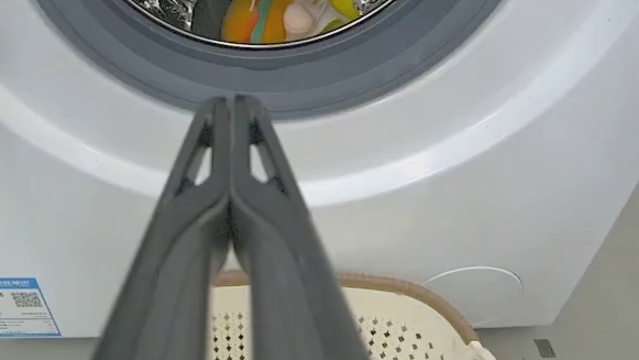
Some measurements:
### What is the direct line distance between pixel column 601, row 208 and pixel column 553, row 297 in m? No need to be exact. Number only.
0.14

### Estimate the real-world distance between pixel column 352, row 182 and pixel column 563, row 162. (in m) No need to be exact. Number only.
0.17

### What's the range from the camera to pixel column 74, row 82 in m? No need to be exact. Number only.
0.38

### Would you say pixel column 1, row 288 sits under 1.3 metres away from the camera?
Yes.

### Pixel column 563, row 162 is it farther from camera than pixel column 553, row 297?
No.

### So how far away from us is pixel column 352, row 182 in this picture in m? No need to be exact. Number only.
0.47

